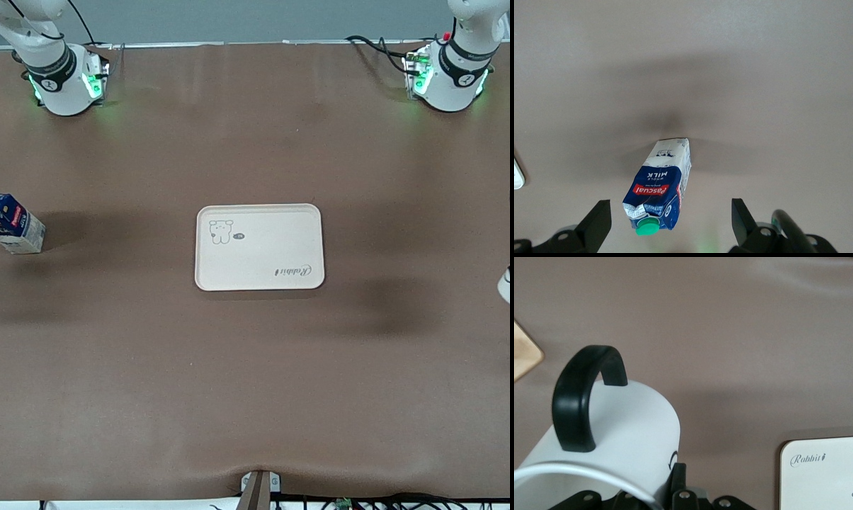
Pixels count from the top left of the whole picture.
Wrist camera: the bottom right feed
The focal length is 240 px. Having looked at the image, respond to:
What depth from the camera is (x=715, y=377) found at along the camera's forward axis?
0.487 meters

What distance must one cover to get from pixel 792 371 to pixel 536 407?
51.1cm

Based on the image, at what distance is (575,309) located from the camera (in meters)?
0.442

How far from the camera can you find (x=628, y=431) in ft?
0.426

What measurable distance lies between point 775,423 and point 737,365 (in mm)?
151

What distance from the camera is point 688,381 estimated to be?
478 mm

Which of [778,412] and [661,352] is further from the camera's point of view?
[778,412]

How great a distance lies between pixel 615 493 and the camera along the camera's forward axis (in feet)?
0.589

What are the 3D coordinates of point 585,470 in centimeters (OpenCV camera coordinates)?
(-4.3, 3.9, 10.5)

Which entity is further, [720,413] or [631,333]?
[720,413]

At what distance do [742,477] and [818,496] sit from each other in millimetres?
193

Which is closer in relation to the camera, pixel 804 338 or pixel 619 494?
pixel 619 494

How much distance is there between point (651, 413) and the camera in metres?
0.150

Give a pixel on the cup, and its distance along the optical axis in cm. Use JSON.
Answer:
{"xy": [619, 429], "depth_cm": 12.9}

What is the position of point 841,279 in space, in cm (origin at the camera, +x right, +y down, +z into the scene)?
(34.1, -22.6, 52.9)

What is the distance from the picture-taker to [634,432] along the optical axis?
13.1 cm

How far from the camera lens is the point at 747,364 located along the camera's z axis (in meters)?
0.498

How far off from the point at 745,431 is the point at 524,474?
444 mm
